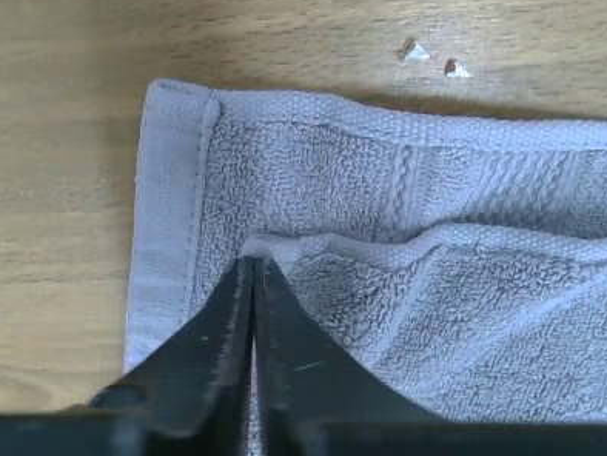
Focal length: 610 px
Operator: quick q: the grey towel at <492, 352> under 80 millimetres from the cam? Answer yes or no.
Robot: no
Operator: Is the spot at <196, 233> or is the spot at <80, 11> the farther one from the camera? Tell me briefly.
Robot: The spot at <196, 233>, I'd say.
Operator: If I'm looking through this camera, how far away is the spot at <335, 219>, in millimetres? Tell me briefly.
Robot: It's about 153 millimetres away.
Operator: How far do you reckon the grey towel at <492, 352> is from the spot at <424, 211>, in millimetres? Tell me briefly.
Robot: roughly 47 millimetres
